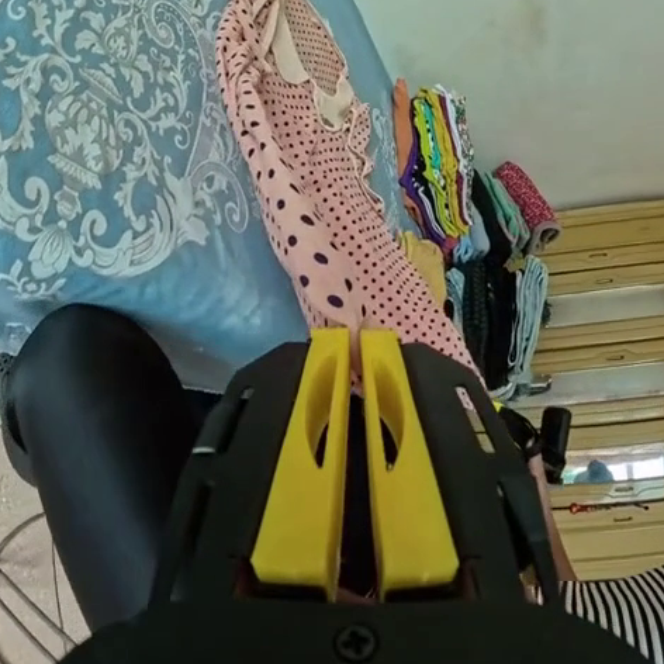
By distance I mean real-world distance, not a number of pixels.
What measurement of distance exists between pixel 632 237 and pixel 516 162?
2.640 feet

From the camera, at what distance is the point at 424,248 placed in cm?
116.8

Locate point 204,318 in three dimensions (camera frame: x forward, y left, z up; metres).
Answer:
(0.397, 0.131, 0.015)

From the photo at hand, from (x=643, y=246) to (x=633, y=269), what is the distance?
0.507 feet

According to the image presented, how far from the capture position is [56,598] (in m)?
0.629

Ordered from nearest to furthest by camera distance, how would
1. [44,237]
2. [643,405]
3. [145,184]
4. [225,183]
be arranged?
[44,237] < [145,184] < [225,183] < [643,405]

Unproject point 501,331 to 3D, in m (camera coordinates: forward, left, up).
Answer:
(1.368, -0.621, 0.007)

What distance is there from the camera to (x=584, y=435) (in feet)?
5.543

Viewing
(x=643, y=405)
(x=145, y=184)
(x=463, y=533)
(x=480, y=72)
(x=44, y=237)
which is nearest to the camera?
(x=463, y=533)

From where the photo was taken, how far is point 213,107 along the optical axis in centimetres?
41.0

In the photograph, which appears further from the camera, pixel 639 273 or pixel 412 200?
pixel 639 273

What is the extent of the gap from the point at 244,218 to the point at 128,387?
0.805 feet

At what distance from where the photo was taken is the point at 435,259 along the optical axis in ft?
4.059

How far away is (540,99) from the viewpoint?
4.184ft

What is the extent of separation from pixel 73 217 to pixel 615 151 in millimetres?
2121

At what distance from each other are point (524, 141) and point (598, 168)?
49.3 centimetres

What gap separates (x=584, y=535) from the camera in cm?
151.9

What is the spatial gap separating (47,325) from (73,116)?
17.0 centimetres

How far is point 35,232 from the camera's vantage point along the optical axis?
22.7cm

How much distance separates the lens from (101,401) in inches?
10.17

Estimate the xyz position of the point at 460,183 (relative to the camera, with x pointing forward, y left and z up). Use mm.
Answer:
(1123, -389, 458)

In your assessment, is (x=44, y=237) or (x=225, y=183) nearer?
(x=44, y=237)

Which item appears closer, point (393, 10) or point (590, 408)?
point (393, 10)
